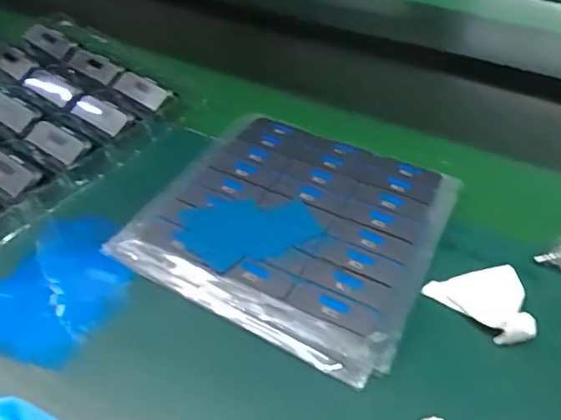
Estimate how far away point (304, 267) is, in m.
0.504
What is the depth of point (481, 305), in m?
0.441
